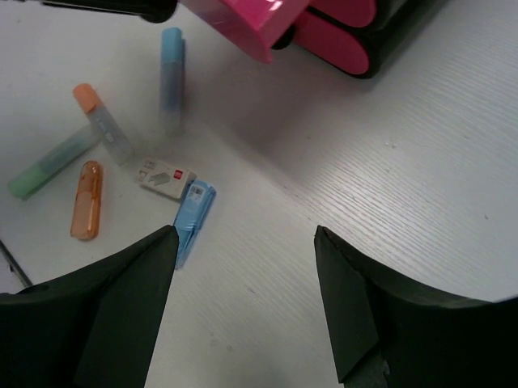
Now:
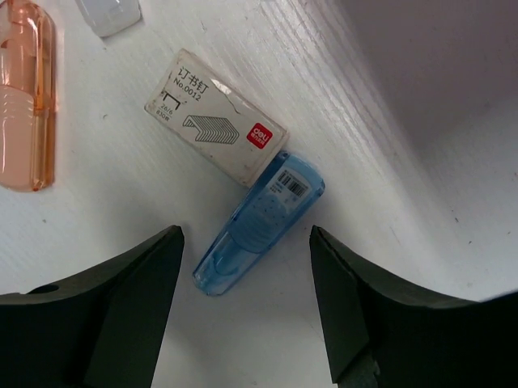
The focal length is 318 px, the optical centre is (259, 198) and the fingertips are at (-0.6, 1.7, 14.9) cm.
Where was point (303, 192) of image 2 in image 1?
[202, 192]
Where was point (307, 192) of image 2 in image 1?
[204, 191]
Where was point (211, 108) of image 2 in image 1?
[158, 170]
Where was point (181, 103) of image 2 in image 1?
[147, 173]
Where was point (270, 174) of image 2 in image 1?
[187, 190]
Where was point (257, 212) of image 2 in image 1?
[185, 209]
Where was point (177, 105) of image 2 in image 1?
[145, 174]
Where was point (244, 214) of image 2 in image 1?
[180, 213]
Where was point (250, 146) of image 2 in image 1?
[175, 180]
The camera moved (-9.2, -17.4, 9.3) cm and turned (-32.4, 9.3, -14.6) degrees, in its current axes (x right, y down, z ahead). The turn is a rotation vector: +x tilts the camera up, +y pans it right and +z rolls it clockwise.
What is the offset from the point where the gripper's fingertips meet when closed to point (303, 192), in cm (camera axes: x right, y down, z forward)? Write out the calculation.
Match in image 1: (202, 192)
Lens distortion: small
Without the rotation = (202, 192) rotated by (32.4, -9.3, 14.6) degrees = (158, -44)
Disparity in y = -44 - 192 = -236 px
Pixels from centre = -44 - 198 = -242 px
Depth = (focal length * move down - pixels from centre * move ahead) / disparity = (318 * (-17.4) - (-242) * 9.3) / (-236) = (-5533.2 - (-2250.6)) / (-236) = -3282.6 / (-236) = 13.9 cm
Right of the camera = (x - centre x) * depth / focal length = (303 - 259) * 13.9 / 318 = 1.9 cm
Down from the camera = (y - centre y) * depth / focal length = (192 - 198) * 13.9 / 318 = -0.3 cm
From the fingertips = (right, down, depth) - fingertips = (1.9, -0.3, 13.9) - (-0.6, 1.7, 14.9) = (2.5, -2.0, -1.0) cm
Would the fingertips close on that exact spot? no
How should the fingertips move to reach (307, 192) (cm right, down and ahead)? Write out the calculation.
Match in image 1: (204, 191)
Lens distortion: small
Without the rotation = (204, 191) rotated by (32.4, -9.3, 14.6) degrees = (161, -45)
Disparity in y = -45 - 192 = -237 px
Pixels from centre = -45 - 198 = -243 px
Depth = (focal length * move down - pixels from centre * move ahead) / disparity = (318 * (-17.4) - (-243) * 9.3) / (-237) = (-5533.2 - (-2259.9)) / (-237) = -3273.3 / (-237) = 13.8 cm
Right of the camera = (x - centre x) * depth / focal length = (307 - 259) * 13.8 / 318 = 2.1 cm
Down from the camera = (y - centre y) * depth / focal length = (192 - 198) * 13.8 / 318 = -0.3 cm
From the fingertips = (right, down, depth) - fingertips = (2.1, -0.3, 13.8) - (-0.6, 1.7, 14.9) = (2.7, -2.0, -1.1) cm
Would the fingertips close on that exact spot? no
